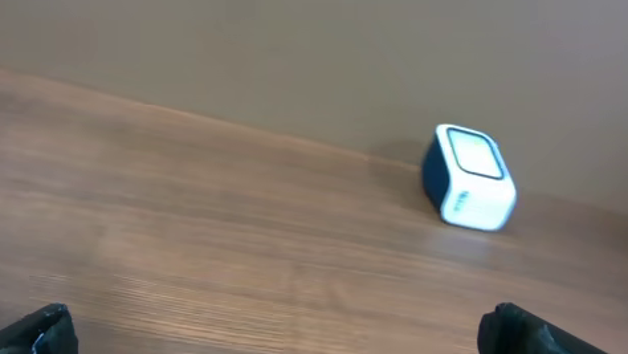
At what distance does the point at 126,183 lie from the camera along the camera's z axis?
0.415 m

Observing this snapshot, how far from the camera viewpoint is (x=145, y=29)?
1.798 feet

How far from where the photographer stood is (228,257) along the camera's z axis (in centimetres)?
37.0

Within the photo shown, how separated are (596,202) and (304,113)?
20.44 inches

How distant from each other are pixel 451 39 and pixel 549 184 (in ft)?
1.018

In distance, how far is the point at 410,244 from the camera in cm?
47.4

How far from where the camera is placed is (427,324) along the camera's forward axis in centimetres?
37.5

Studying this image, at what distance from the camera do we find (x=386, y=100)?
625mm

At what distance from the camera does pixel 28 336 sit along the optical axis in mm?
76

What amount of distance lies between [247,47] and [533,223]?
45.8 cm

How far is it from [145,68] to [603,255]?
2.170 feet

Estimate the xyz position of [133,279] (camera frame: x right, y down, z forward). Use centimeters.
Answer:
(-13.8, 7.8, 31.8)

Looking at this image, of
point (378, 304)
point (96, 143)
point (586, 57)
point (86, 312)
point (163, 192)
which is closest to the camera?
point (86, 312)

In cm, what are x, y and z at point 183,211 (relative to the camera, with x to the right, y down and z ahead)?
(-12.5, 3.3, 40.5)

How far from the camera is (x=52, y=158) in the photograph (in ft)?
1.360

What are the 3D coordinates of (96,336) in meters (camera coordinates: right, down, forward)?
(-0.141, 0.103, 0.268)

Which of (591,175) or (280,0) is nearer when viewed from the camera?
(280,0)

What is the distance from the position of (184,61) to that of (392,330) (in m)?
0.430

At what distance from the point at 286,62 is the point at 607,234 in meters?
0.526

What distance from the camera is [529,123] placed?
0.662 m

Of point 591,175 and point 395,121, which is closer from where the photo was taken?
point 395,121

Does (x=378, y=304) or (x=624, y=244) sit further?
(x=624, y=244)

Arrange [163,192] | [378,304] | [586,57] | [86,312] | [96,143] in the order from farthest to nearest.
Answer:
1. [586,57]
2. [96,143]
3. [163,192]
4. [378,304]
5. [86,312]
